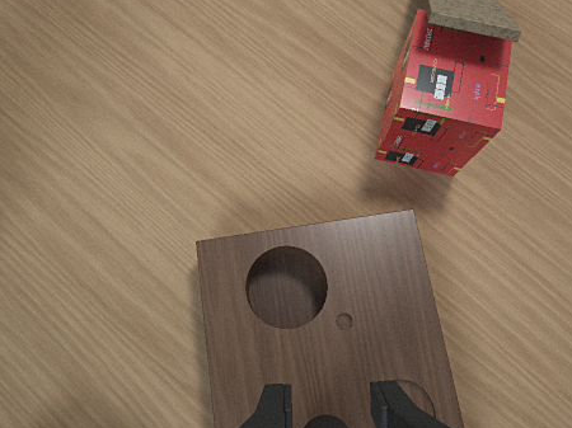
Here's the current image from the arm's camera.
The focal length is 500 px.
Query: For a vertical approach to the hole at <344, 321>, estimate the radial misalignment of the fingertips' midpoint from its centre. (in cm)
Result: 3
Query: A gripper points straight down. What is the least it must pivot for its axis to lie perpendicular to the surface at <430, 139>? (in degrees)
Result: 90
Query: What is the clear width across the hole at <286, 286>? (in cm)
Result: 5
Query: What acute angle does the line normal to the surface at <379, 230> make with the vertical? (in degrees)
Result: 0
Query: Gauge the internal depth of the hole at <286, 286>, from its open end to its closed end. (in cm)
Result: 3
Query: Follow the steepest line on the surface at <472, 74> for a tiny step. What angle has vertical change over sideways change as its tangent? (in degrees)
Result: 0
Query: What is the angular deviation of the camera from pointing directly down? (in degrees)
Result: 14
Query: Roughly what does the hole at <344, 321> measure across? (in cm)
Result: 1
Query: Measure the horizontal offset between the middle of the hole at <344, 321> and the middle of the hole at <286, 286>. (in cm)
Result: 4
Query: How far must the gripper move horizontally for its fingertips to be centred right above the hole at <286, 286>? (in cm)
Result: 5
